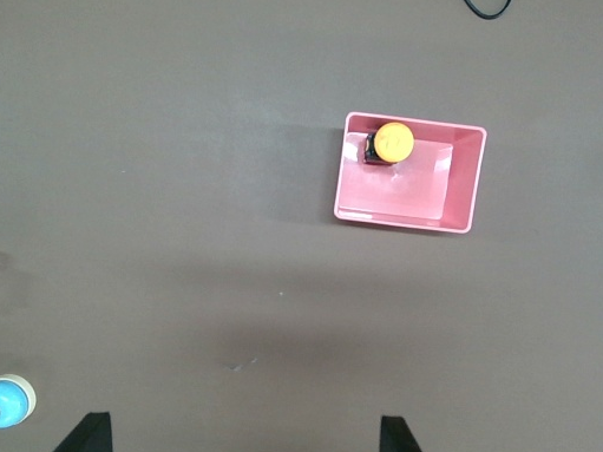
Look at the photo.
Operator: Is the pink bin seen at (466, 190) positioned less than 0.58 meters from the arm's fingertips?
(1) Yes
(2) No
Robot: (1) Yes
